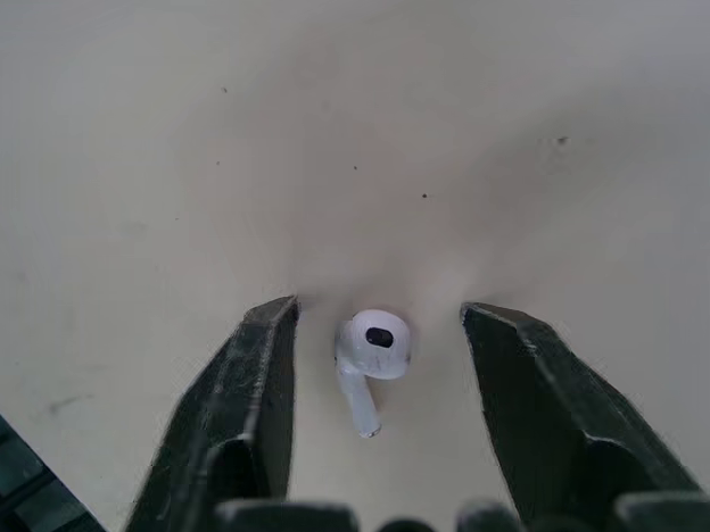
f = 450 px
Can you tell if pixel (237, 354) is more than 0.09 m away from the camera? No
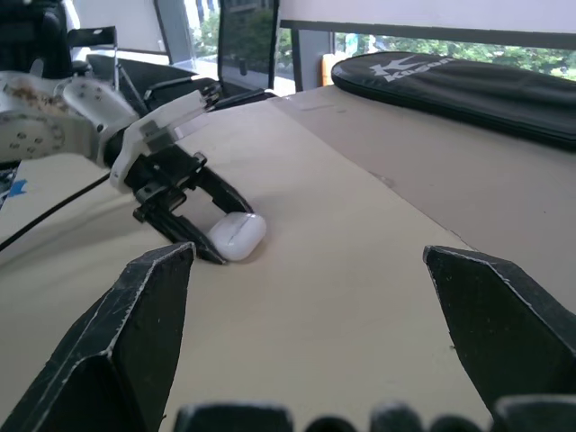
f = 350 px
Can you tell if pixel (397, 59) is more than 0.3 m away from the camera? Yes
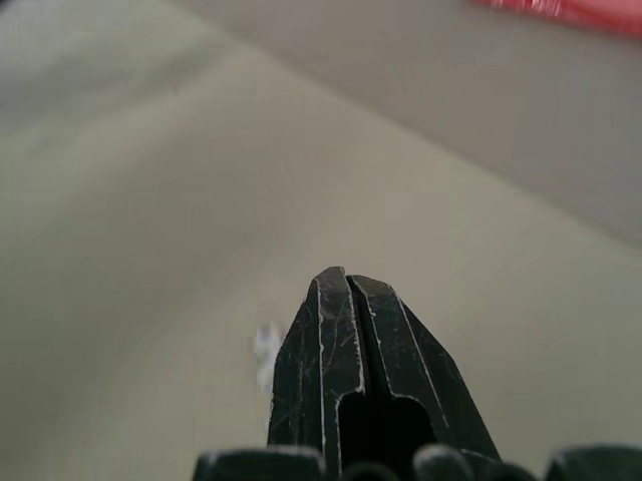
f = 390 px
Can you tell if pixel (258, 49) is more than 0.2 m away from the camera? Yes
